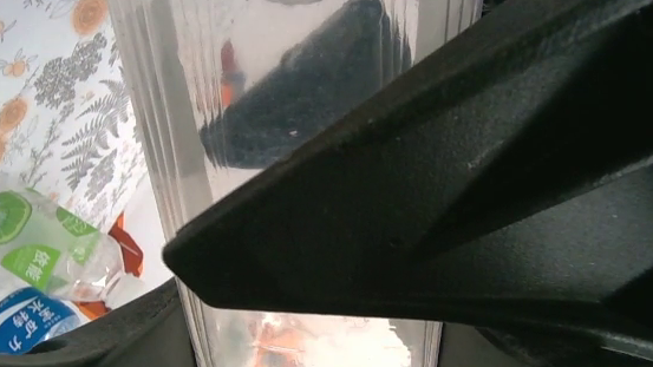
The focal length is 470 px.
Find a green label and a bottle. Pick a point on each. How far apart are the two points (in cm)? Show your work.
Green label: pixel (32, 262), depth ≈ 36.8 cm
Bottle: pixel (6, 221), depth ≈ 36.6 cm
Offset across the image ≈ 3.8 cm
Depth offset = 36.8 - 36.6 = 0.2 cm
Distance = √(offset across the image² + depth offset²) = √(3.8² + 0.2²) = 3.8 cm
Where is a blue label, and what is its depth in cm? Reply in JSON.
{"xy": [19, 322], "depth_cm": 37.5}
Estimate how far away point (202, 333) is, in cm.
10.5
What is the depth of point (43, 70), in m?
0.375
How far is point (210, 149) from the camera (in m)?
0.083
